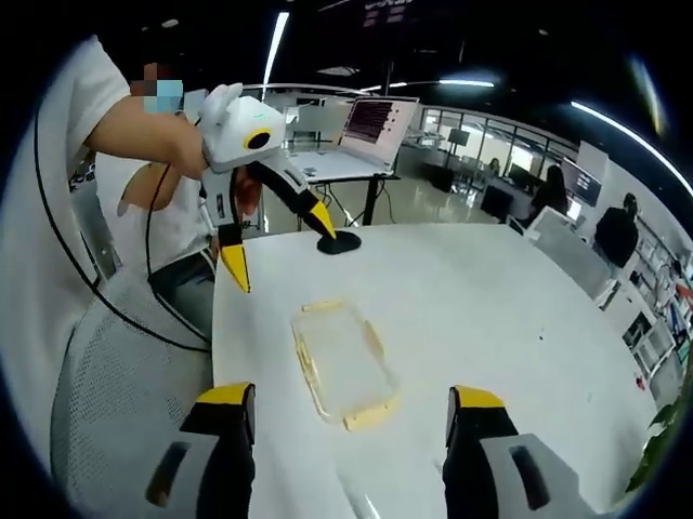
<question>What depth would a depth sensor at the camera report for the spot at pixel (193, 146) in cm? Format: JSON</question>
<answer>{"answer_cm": 17.6}</answer>
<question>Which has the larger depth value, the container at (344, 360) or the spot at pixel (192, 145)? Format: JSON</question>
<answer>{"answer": "container at (344, 360)"}</answer>
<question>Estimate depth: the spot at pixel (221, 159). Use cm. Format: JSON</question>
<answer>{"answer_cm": 16.9}</answer>
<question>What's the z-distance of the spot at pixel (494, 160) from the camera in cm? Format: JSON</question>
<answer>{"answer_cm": 363.8}</answer>
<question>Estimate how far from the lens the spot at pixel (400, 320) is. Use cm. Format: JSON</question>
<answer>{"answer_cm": 36.3}</answer>
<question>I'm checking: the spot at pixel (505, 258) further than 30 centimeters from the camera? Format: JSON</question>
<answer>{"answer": true}</answer>
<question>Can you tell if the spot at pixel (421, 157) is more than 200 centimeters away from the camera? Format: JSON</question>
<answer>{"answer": true}</answer>
